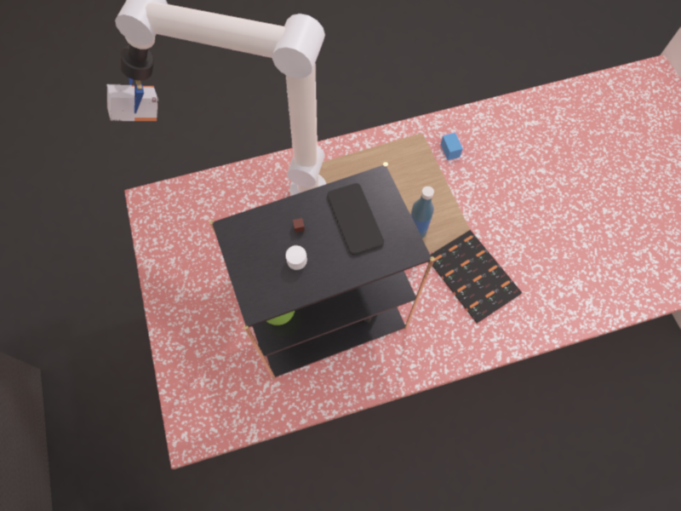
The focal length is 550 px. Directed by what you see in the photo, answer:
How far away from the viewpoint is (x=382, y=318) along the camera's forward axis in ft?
4.999

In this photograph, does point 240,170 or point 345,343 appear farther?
point 240,170

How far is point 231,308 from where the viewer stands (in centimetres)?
154.6

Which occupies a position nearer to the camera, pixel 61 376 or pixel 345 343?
pixel 345 343

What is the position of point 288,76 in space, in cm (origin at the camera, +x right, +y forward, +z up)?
(-10.9, 116.4, 37.8)

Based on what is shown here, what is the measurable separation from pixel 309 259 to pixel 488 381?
1.312 metres

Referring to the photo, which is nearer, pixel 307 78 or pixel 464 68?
pixel 307 78

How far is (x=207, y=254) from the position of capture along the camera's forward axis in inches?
63.51

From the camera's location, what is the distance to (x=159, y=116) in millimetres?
2636

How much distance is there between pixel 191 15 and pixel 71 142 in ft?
5.529

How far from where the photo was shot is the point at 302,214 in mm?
1125

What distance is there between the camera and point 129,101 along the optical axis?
1465mm

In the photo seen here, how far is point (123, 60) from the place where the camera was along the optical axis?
52.53 inches

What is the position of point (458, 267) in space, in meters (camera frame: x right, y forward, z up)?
(0.338, 1.584, -0.035)

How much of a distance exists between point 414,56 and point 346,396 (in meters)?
1.948

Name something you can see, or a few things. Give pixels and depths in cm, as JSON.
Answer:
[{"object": "book", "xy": [474, 276], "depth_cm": 157.3}, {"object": "box", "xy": [126, 103], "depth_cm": 146.5}, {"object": "block", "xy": [451, 146], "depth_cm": 170.9}, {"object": "cap", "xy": [296, 257], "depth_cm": 105.5}]

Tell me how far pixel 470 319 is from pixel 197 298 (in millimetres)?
765

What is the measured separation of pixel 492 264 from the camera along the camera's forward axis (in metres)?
1.588
